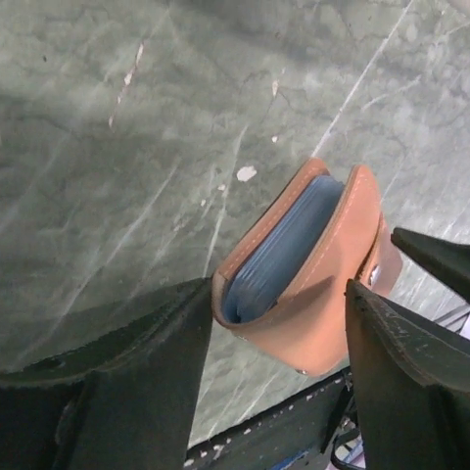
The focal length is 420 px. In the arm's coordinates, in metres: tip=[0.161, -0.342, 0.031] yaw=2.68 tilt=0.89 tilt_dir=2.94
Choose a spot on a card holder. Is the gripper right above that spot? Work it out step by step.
Card holder: pixel (310, 284)
Spot straight below the gripper: (276, 287)
Error right in the picture ≈ 0.008 m
Error up in the picture ≈ 0.002 m
Picture right, in the arm's axes = (cos(yaw), sin(yaw)) = (cos(2.68), sin(2.68)) = (-0.895, 0.445)
Picture up, in the arm's axes = (-sin(yaw), cos(yaw)) = (-0.445, -0.895)
Move = error right × picture right + error up × picture up = 0.008 × (-0.895, 0.445) + 0.002 × (-0.445, -0.895) = (-0.008, 0.002) m
New position = tip + move = (0.161, -0.342) + (-0.008, 0.002) = (0.153, -0.340) m
Distance to move = √((-0.008)² + 0.002²) = 0.008 m
Lined up (within 0.02 m)? 0.008 < 0.02, so yes
